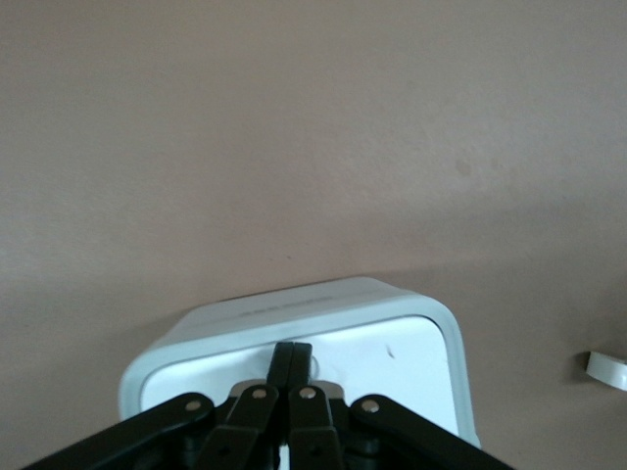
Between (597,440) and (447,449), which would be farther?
(597,440)

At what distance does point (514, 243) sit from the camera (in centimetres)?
29.2

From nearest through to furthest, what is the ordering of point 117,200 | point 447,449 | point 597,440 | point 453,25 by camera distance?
point 447,449, point 117,200, point 453,25, point 597,440

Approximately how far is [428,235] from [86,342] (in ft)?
0.830

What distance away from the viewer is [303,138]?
27.0cm

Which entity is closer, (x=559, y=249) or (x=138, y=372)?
(x=138, y=372)

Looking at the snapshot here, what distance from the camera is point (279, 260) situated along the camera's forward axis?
27.1cm

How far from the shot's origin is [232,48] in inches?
10.32

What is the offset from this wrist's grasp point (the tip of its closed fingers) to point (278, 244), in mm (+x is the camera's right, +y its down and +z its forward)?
(-17, -59, 106)

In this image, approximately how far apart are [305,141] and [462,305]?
17.0 centimetres

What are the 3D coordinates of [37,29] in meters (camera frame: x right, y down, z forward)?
(-0.182, -0.137, 0.247)

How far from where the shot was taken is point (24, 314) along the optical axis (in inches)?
9.92

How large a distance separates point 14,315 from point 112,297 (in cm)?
6.3

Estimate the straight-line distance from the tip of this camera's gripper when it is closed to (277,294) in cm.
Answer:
8.8

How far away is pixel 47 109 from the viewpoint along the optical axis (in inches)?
9.81

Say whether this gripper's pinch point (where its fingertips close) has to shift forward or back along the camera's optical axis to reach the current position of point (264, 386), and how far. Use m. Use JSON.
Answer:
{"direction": "back", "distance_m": 0.043}

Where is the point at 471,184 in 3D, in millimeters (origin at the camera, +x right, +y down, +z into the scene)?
(117, -41, 286)

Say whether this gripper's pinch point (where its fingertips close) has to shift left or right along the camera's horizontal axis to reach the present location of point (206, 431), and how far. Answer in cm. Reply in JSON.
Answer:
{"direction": "left", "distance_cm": 2.1}

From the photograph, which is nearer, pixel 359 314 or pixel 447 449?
pixel 447 449

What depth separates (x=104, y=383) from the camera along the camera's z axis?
10.22 inches

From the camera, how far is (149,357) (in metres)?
0.146

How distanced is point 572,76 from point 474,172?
0.364 feet

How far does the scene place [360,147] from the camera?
27.5 centimetres

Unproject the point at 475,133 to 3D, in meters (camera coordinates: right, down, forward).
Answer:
(0.120, -0.080, 0.285)

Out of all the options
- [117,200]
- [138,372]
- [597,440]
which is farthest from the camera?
[597,440]

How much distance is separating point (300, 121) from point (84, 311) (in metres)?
0.198

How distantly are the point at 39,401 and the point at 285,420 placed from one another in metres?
0.228
